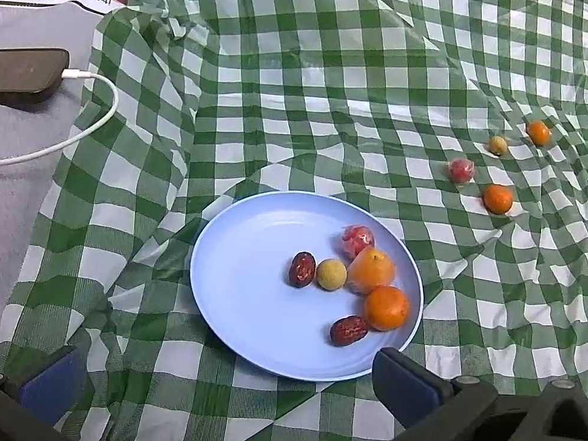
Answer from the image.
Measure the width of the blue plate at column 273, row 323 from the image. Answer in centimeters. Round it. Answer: 20 centimeters
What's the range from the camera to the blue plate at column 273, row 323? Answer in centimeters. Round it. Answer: 36 centimeters
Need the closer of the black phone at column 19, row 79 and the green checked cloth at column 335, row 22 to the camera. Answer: The black phone
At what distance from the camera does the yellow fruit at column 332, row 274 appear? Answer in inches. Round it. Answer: 15 inches
